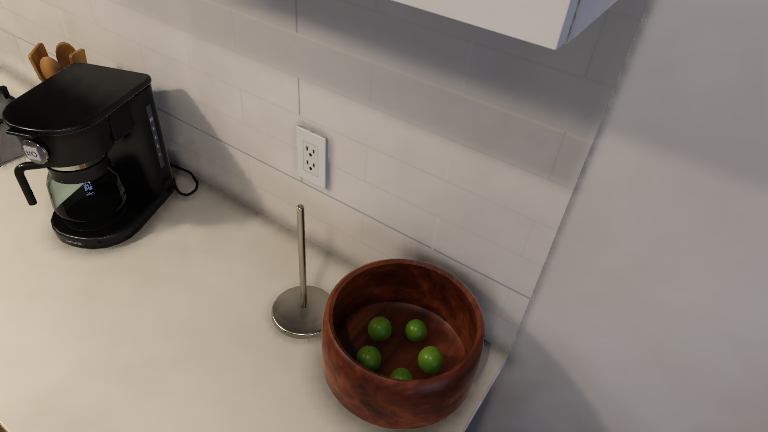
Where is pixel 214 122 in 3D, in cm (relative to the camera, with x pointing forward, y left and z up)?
(109.3, 35.8, 19.8)

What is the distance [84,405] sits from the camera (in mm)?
802

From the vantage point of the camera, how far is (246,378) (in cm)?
85.8

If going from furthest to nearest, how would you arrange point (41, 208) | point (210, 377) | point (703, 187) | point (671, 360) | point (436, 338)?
point (41, 208) > point (436, 338) > point (210, 377) > point (671, 360) > point (703, 187)

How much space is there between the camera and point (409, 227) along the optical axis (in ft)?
3.003

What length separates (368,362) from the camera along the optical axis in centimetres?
83.9

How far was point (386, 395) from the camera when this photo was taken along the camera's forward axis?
733 mm

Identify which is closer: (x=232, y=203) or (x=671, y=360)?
(x=671, y=360)

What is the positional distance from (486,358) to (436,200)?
1.006 ft

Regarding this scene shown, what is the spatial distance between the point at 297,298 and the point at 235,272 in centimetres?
15.3

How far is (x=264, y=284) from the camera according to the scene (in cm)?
101.5

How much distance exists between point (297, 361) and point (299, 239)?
0.218 metres

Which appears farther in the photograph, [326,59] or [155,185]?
[155,185]

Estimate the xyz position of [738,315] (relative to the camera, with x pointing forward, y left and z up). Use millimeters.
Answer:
(656, -450, -126)

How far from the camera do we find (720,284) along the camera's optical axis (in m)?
0.649

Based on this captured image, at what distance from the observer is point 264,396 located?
836 millimetres

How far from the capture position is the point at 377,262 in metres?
0.894

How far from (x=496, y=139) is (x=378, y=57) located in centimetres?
21.3

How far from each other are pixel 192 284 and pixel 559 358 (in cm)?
68.8

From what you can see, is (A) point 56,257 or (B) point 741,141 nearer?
(B) point 741,141

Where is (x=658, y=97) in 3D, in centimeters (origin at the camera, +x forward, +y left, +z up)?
(57.9, -30.7, 13.3)

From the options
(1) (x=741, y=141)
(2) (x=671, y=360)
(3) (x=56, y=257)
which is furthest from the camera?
(3) (x=56, y=257)

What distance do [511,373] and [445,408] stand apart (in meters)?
0.236
